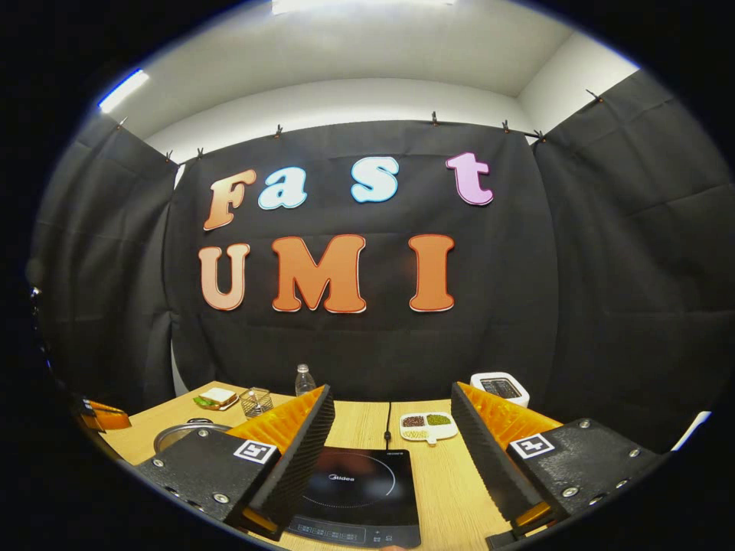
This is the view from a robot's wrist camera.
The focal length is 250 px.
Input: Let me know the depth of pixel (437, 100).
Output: I'd say 44.9 inches.
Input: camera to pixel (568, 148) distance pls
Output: About 28.2 inches.
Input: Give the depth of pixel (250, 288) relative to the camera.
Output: Maybe 36.8 inches.
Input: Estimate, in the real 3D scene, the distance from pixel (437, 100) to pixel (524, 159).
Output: Best guess: 29.6 inches.
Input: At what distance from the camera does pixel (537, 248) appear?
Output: About 32.8 inches from the camera.
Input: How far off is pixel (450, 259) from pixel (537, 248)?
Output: Best guess: 15.5 inches.
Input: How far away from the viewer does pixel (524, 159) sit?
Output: Approximately 35.4 inches.
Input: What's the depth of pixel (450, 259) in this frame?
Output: It's about 34.9 inches away.
